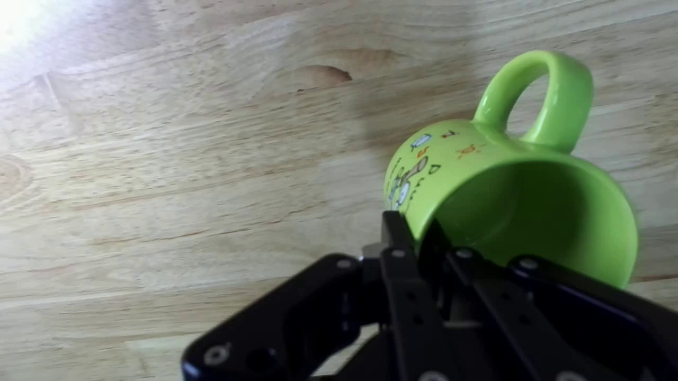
How far off is the printed drawings at (416,167) from whoever took this picture (mm)? Roughly is fine.

181

What is the distance between the camera and the spot at pixel (23,360) (mm)? Roughly is fine.

421

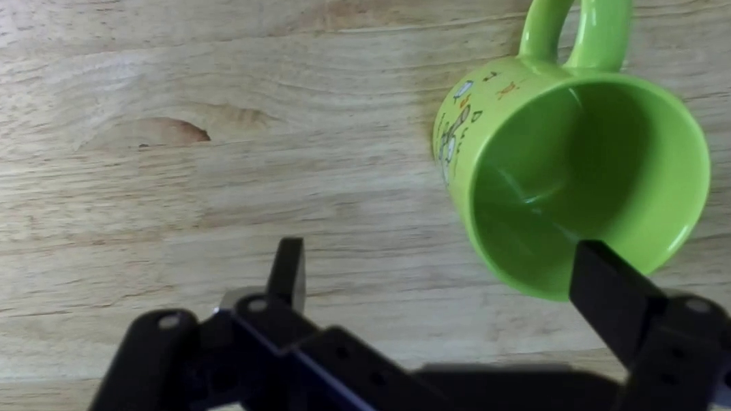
How far off is the spot at pixel (323,5) from whoever took this picture (mm)? Roughly is fine.

245

What is the distance between the camera and the spot at pixel (285,201) (mm)? Roughly is fine.

283

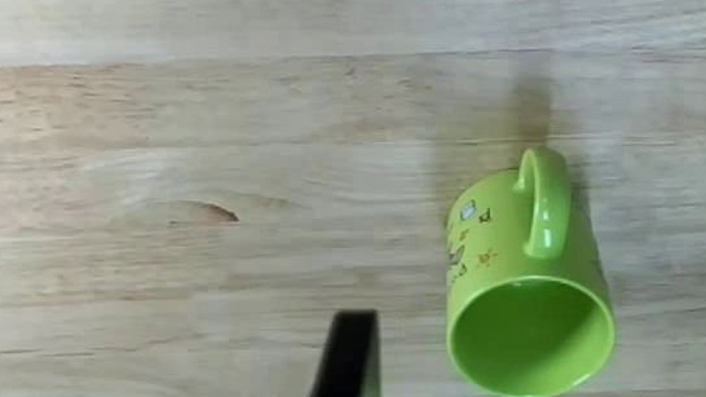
How far off is the mug at (525,248) from whoever took this picture (mm)? Roughly is fine.

459

What is the distance between the camera and the spot at pixel (30,159) (mm)? Roughly is fine.

547

